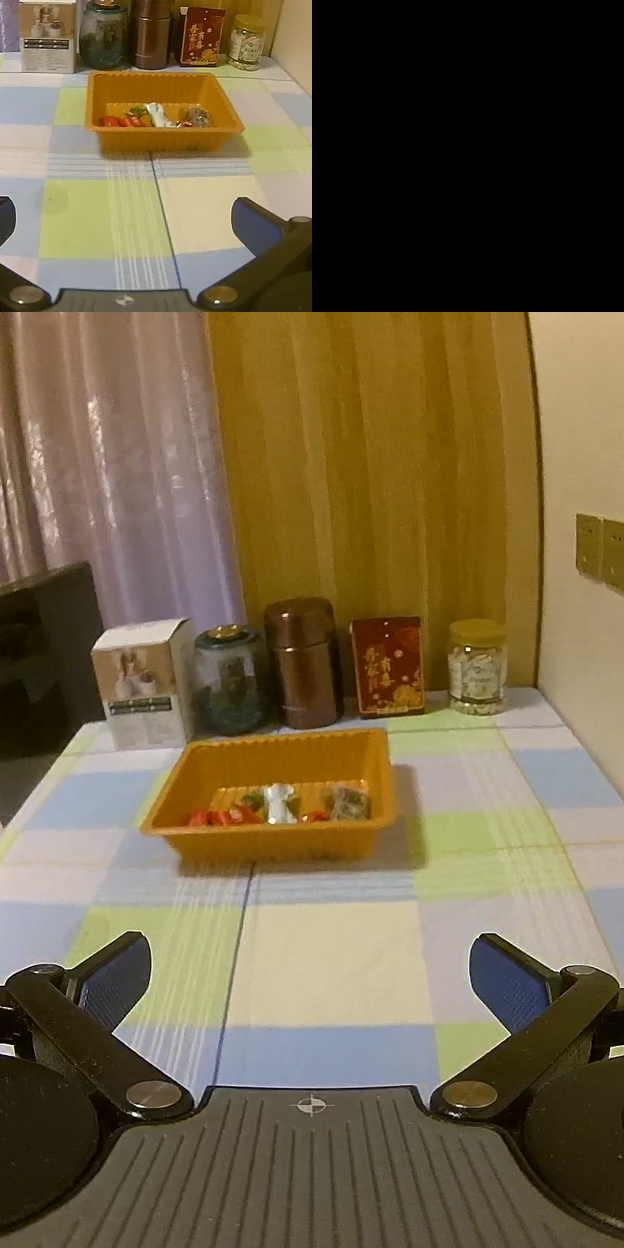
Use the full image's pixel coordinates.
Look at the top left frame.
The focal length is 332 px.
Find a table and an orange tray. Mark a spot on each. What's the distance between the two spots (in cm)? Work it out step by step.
Table: pixel (88, 229), depth ≈ 43.8 cm
Orange tray: pixel (221, 98), depth ≈ 63.1 cm
Difference in the image plane ≈ 30.8 cm
Depth difference = 63.1 - 43.8 = 19.3 cm
Straight-line distance = √(difference in the image plane² + depth difference²) = √(30.8² + 19.3²) = 36.3 cm
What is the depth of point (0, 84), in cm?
75.0
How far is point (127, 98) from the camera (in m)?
0.713
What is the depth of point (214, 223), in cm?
45.6
